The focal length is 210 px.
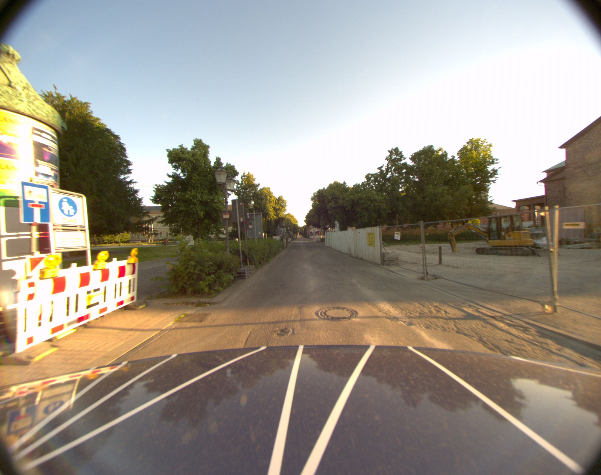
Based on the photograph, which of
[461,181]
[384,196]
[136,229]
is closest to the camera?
[136,229]

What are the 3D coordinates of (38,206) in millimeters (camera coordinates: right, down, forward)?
(-4259, -536, 3410)

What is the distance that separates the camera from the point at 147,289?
6877mm

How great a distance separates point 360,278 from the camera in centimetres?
798

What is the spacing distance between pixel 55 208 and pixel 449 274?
36.8 ft

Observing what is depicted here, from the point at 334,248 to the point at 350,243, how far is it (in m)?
8.41

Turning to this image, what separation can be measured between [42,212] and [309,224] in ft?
177

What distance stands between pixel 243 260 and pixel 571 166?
2255 inches

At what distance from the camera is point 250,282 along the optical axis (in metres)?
8.26

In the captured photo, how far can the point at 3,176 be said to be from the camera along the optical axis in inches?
145

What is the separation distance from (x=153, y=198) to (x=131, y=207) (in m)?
2.34

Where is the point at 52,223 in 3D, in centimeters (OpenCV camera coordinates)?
(-448, -30, 379)

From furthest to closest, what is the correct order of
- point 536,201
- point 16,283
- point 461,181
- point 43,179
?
point 536,201, point 461,181, point 43,179, point 16,283

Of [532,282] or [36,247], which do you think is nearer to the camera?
[36,247]

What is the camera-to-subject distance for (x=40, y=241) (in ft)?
12.9

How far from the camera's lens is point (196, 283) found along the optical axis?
6.01 metres

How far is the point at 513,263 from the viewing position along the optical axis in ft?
33.0

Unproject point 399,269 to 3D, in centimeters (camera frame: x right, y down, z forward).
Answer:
(443, 135, 957)

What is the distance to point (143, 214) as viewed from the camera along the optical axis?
821 inches

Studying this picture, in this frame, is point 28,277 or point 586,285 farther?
point 586,285

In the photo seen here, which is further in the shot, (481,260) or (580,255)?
(580,255)

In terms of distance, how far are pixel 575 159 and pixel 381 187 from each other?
3343cm

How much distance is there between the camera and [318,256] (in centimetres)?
1676
